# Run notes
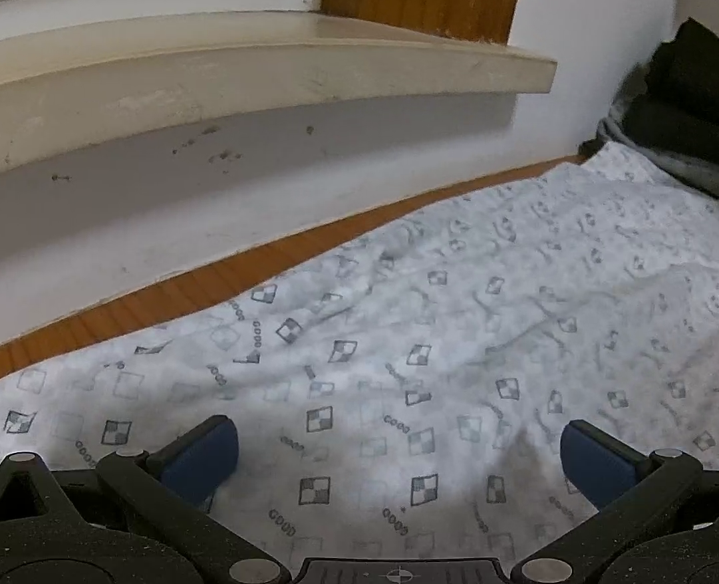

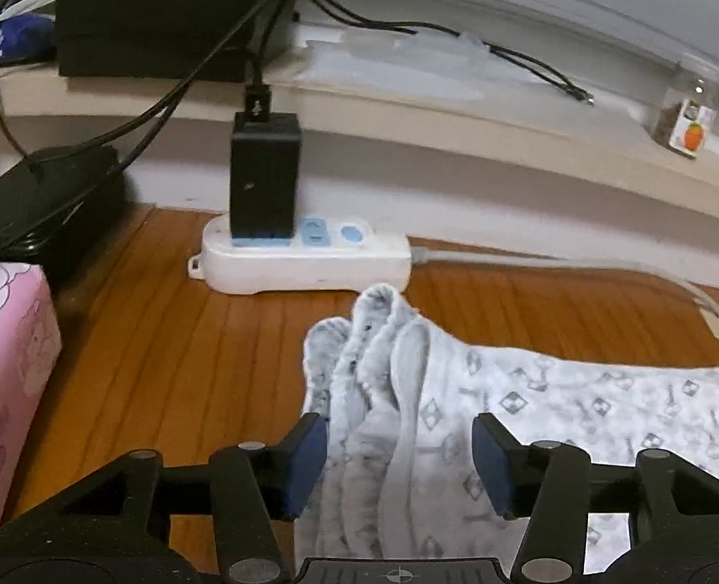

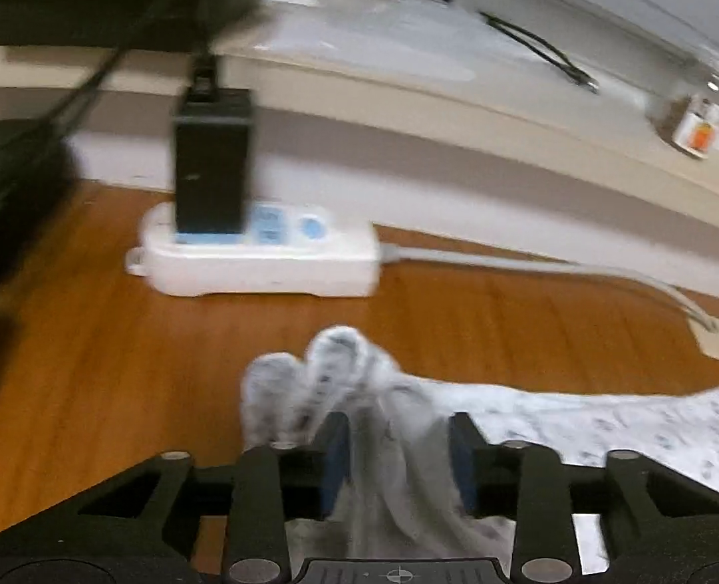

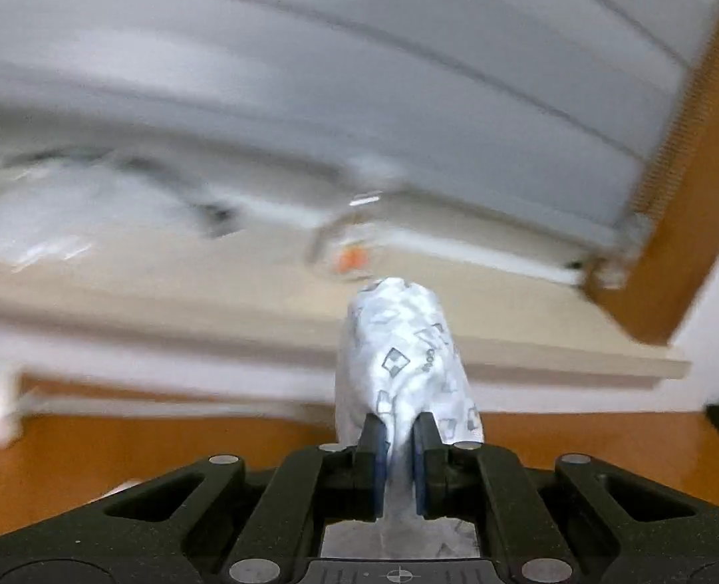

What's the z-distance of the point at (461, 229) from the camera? 47.4 centimeters
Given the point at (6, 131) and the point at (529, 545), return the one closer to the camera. the point at (529, 545)
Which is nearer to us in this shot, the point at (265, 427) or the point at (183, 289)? the point at (183, 289)
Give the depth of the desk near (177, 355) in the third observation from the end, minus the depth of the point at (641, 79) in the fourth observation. -15.8 centimeters
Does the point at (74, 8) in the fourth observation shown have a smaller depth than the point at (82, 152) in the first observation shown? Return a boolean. false
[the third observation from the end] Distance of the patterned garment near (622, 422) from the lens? 23.3 centimeters
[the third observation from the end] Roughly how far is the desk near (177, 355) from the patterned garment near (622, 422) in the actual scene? 23.5 centimeters
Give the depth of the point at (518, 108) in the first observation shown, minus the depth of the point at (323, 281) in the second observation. 9.2 centimeters
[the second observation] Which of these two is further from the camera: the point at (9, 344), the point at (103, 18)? the point at (103, 18)
